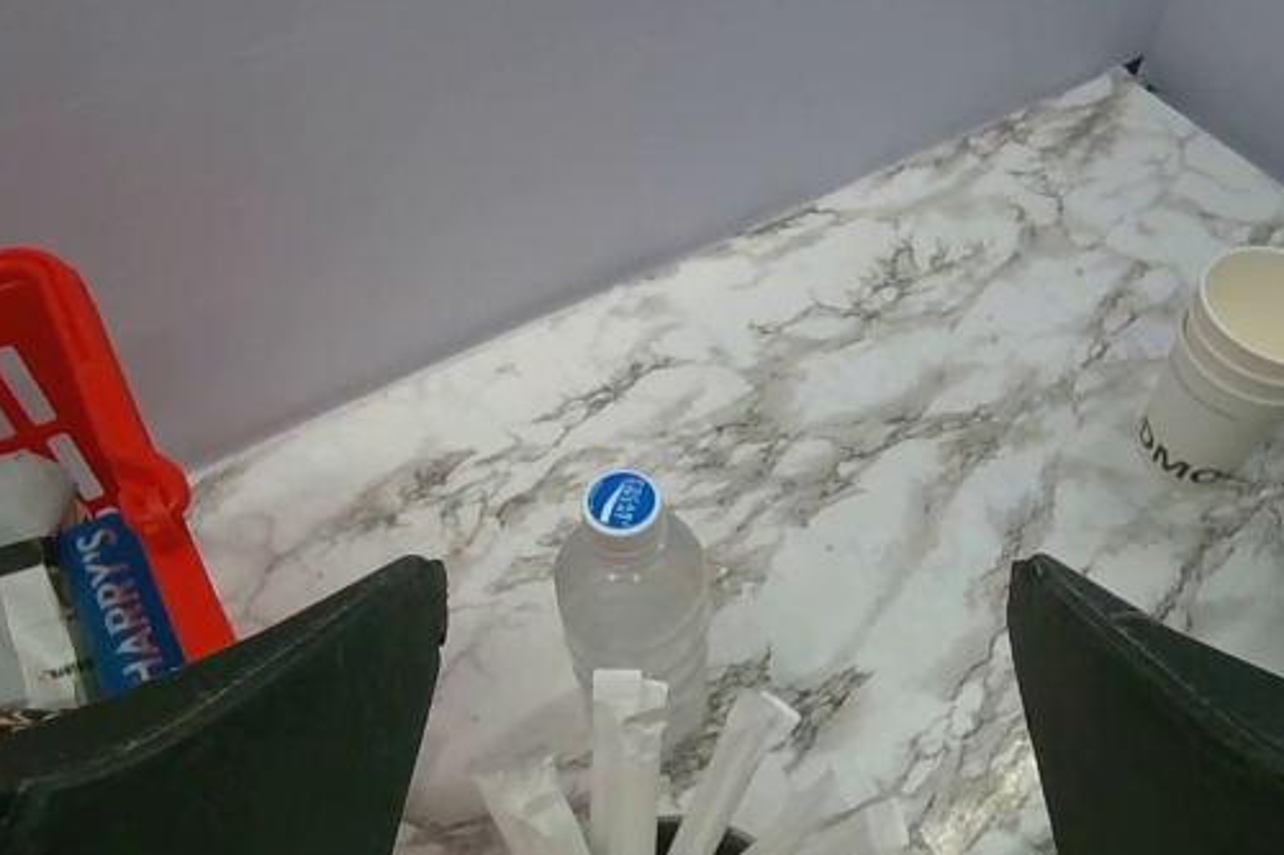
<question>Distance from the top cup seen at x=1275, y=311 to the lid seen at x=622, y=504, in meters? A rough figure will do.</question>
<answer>Just about 0.41 m.</answer>
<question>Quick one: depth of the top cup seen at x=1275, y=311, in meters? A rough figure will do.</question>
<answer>The camera is 0.57 m from the top cup seen at x=1275, y=311.</answer>
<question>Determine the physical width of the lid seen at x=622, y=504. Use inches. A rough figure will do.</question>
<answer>Close to 1 in.</answer>
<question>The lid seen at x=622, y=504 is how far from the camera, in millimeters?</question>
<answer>Approximately 368 mm.</answer>
